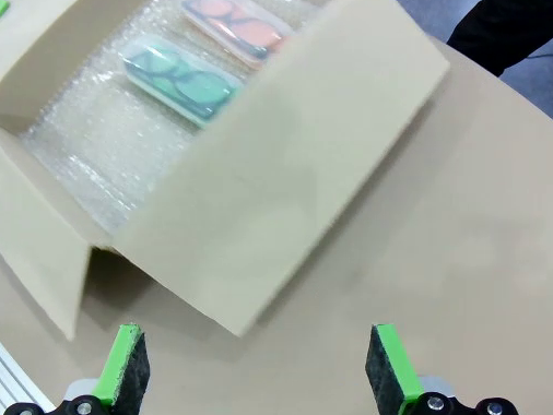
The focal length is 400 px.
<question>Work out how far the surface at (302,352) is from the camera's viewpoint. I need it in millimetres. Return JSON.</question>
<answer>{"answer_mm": 341}</answer>
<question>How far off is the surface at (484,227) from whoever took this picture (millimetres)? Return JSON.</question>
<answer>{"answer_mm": 359}</answer>
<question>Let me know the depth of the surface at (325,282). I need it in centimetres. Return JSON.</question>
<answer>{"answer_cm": 35.7}</answer>
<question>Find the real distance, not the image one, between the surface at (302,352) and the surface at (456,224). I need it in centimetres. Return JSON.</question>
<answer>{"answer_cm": 19.4}</answer>
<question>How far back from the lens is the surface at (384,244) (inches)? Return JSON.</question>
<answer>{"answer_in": 14.3}</answer>
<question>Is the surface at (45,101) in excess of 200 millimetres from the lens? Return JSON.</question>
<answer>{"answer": true}</answer>
